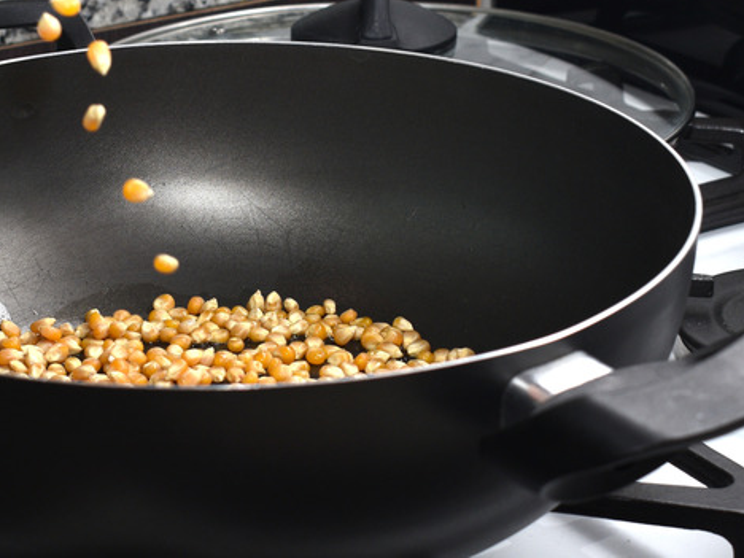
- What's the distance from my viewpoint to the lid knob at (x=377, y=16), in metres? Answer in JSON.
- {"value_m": 0.851}
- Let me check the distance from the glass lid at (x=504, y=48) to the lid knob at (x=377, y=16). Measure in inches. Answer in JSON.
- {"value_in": 4.2}
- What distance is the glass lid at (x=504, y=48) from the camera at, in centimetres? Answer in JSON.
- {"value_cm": 93.3}
